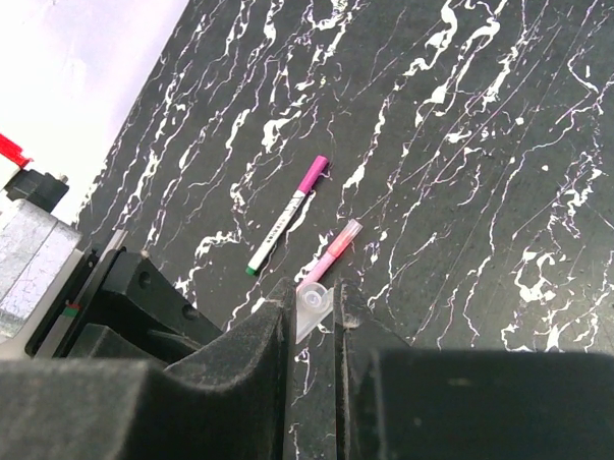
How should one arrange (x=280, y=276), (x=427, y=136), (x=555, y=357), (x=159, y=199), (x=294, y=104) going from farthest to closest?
1. (x=159, y=199)
2. (x=294, y=104)
3. (x=280, y=276)
4. (x=427, y=136)
5. (x=555, y=357)

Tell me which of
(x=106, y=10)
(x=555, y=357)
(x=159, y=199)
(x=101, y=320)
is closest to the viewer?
(x=555, y=357)

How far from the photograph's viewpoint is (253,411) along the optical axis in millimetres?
64

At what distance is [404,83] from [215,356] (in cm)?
40.4

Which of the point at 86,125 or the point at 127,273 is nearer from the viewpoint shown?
the point at 127,273

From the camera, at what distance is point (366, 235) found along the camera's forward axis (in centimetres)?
41.1

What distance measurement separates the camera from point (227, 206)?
0.51 m

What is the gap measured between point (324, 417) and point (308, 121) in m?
0.30

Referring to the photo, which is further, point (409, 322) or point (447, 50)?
point (447, 50)

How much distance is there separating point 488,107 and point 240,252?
11.21 inches

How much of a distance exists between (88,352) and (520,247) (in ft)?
1.00

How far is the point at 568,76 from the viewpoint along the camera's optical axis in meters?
0.35

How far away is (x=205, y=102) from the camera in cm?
57.0

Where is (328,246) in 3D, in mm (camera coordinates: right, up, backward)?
(21, -16, -428)

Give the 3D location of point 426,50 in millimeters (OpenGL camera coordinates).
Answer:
(118, 178, -430)

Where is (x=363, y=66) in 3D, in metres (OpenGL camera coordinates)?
(0.059, 0.172, -0.463)

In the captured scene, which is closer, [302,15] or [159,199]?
[302,15]

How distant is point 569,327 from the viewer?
0.31m

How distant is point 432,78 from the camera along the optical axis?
16.45 inches

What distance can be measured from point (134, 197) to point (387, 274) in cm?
36.7

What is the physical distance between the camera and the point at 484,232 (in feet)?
1.17

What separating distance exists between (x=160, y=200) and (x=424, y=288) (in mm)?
353

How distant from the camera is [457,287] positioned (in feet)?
1.17
